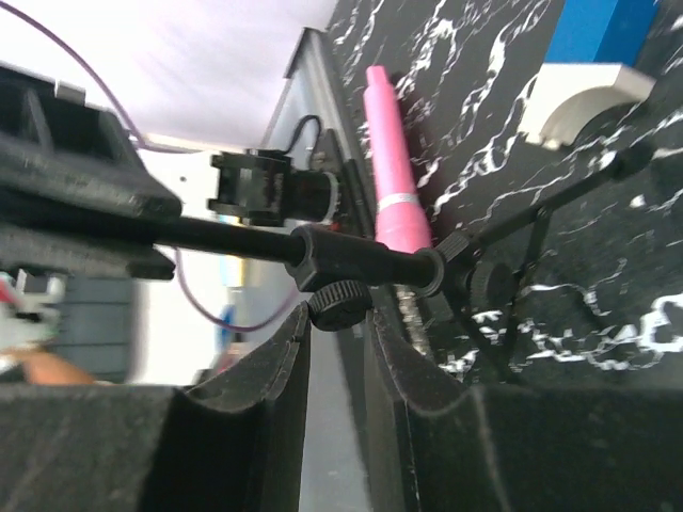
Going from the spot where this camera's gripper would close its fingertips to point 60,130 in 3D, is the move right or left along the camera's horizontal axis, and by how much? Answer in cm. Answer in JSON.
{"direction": "left", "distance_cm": 9.3}

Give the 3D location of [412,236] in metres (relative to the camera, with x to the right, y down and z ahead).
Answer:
(0.057, -0.020, 0.342)

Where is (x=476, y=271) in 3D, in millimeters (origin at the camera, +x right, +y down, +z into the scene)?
(58, 5, 181)

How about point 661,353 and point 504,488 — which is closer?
point 504,488

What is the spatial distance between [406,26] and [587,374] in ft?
1.187

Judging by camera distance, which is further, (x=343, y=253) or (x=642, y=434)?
(x=343, y=253)

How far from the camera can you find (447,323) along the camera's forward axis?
0.342 m

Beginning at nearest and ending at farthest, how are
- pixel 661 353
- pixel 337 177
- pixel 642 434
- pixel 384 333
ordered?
pixel 642 434
pixel 384 333
pixel 661 353
pixel 337 177

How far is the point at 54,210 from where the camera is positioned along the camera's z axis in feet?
0.332

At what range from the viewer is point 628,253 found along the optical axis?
22.2 cm

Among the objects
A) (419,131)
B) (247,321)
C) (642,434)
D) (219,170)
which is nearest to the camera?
(642,434)

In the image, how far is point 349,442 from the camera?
467 millimetres

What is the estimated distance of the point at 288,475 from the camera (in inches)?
3.66

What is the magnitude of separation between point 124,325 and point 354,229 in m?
2.123

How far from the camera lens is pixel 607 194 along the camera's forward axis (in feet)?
0.765

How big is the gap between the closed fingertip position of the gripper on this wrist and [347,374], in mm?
352

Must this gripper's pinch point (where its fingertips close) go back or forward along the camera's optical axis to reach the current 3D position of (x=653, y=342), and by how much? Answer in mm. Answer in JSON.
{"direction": "forward", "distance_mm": 59}

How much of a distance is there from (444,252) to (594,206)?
115 mm

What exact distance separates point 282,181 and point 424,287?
12.27 inches

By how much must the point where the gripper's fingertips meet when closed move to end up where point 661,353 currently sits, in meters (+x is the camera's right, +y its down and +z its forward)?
(0.160, 0.027, 0.056)

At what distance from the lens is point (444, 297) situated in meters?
0.182

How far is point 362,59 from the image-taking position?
0.499 meters

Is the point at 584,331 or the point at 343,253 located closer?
the point at 343,253

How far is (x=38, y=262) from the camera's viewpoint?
0.099 meters

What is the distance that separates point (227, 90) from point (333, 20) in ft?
0.759

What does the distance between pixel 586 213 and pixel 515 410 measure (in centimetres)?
25.0

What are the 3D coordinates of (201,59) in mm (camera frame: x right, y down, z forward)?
(-222, -317, 654)
